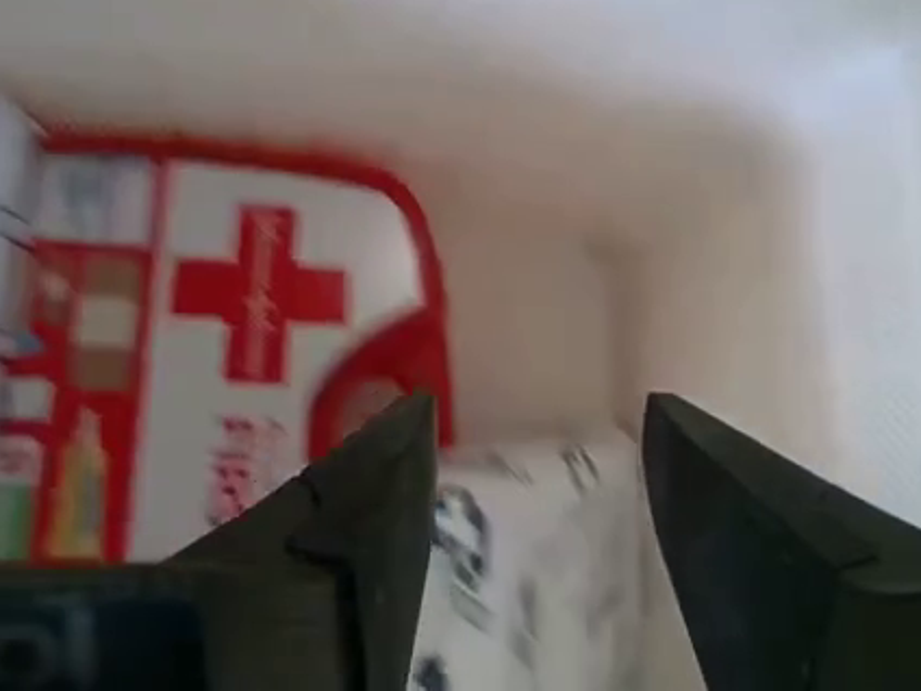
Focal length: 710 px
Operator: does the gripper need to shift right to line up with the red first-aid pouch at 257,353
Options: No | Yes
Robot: No
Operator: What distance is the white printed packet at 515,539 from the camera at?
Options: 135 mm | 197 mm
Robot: 197 mm
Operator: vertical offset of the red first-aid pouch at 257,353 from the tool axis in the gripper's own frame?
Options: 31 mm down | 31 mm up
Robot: 31 mm down
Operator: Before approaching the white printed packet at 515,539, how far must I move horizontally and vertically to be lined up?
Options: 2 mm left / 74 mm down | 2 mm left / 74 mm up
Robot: 2 mm left / 74 mm down
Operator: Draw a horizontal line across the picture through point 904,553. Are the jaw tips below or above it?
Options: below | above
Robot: above
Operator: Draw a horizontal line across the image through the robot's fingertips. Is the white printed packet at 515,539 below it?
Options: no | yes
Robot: yes
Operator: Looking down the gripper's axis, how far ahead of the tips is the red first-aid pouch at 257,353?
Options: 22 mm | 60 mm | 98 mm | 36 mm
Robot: 98 mm
